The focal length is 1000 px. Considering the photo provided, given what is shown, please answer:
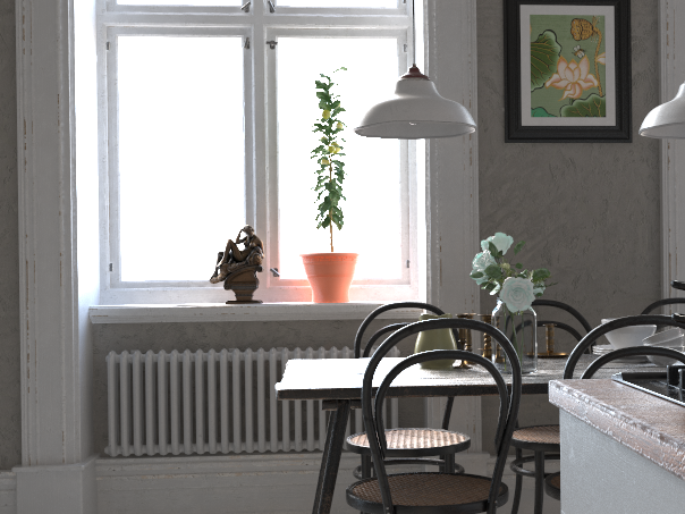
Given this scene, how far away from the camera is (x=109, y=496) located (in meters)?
4.14

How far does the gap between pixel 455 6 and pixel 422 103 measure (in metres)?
1.23

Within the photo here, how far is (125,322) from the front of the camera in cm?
415

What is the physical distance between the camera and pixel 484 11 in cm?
400

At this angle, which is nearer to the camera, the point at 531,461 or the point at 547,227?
the point at 531,461

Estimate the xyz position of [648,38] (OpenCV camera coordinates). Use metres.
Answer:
(1.24, -0.89, 4.00)

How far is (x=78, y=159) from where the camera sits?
13.1 feet

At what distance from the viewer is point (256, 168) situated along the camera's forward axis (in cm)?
434

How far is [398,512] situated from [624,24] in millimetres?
2387

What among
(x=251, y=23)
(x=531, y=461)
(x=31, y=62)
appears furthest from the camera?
(x=251, y=23)

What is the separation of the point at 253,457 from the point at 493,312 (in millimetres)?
1604

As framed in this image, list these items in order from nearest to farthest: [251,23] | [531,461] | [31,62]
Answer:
1. [531,461]
2. [31,62]
3. [251,23]

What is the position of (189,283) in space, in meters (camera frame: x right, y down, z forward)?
(-0.65, 0.11, 4.36)

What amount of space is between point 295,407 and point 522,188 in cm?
127

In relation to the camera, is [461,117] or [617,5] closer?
[461,117]

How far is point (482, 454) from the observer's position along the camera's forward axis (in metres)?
3.90

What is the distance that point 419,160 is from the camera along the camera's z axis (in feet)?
13.9

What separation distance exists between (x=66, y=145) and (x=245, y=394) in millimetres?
1186

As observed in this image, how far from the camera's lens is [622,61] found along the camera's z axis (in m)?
3.98

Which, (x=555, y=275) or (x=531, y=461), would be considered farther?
(x=555, y=275)

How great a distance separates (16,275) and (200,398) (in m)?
0.85

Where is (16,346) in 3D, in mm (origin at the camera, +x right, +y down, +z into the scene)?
(-1243, 344, 3951)

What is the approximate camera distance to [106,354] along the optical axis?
4170 millimetres
